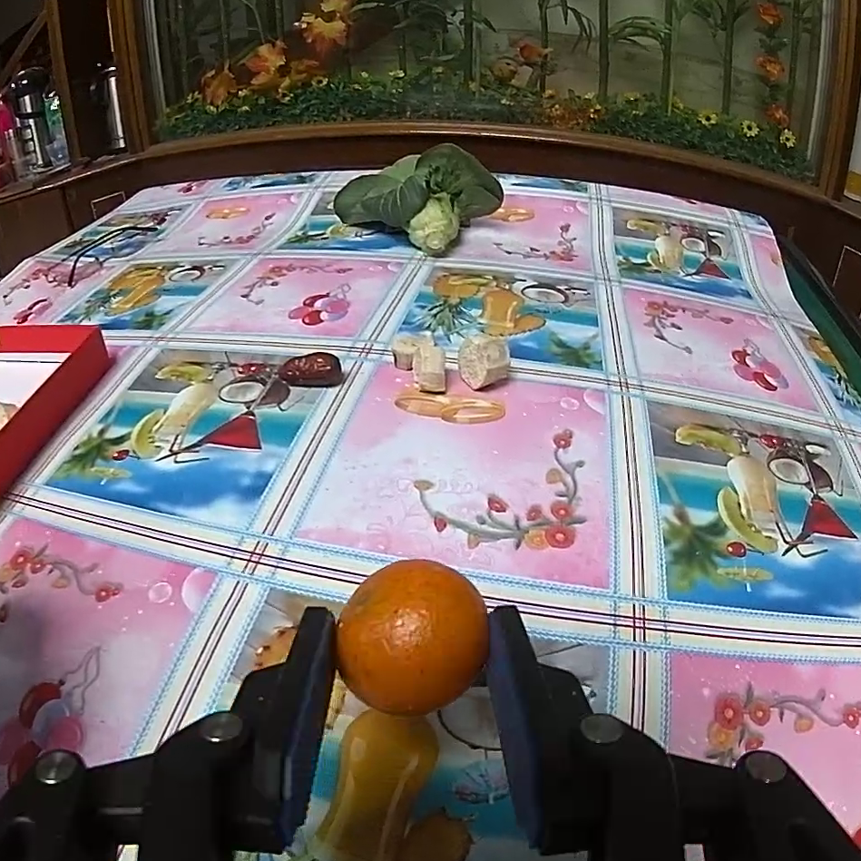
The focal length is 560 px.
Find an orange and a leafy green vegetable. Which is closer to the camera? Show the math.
Orange: at (415, 624), depth ≈ 10.4 cm
Leafy green vegetable: at (430, 194), depth ≈ 41.1 cm
Compare the depths: 10.4 < 41.1
Closer: orange
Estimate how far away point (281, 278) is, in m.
0.398
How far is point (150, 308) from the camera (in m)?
0.379
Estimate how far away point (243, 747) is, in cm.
6.9
